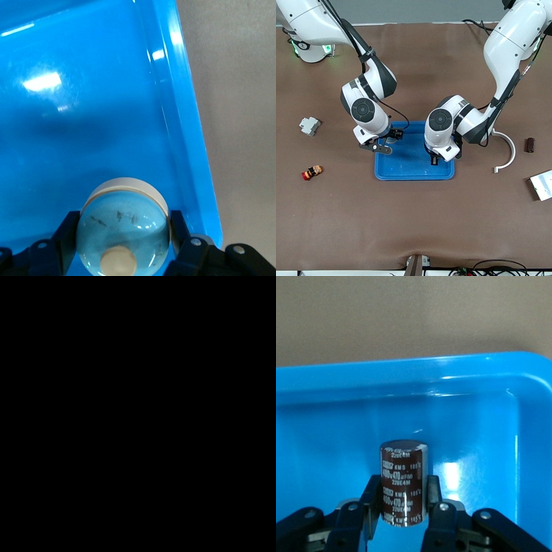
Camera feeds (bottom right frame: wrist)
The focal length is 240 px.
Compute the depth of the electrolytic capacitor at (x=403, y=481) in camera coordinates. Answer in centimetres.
The depth is 14 cm.
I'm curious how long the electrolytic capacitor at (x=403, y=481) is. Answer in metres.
Roughly 0.05 m.
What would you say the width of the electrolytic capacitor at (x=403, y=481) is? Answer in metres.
Somewhere near 0.03 m.
